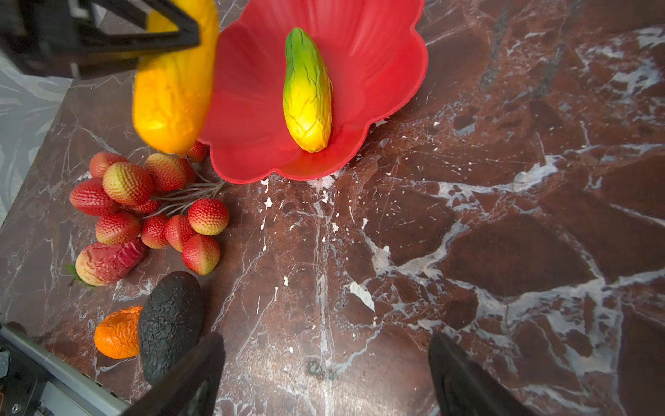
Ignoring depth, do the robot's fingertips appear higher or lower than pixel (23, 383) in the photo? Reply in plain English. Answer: In the photo, the robot's fingertips appear higher than pixel (23, 383).
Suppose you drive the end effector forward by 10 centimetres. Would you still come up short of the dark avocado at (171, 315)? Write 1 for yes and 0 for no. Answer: 0
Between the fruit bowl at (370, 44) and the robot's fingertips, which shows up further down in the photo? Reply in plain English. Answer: The robot's fingertips are further down in the photo.
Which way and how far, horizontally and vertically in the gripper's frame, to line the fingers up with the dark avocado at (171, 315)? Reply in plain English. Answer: It's 13.4 centimetres left and 8.6 centimetres down.
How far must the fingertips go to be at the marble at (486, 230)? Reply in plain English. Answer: The marble at (486, 230) is 15.9 centimetres away.
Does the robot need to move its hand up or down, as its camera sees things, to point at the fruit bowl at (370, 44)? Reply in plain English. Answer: Up, as the camera sees it.
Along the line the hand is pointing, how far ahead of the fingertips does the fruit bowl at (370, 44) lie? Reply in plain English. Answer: 24.0 centimetres from the fingertips.
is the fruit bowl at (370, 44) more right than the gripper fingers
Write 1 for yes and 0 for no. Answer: 1
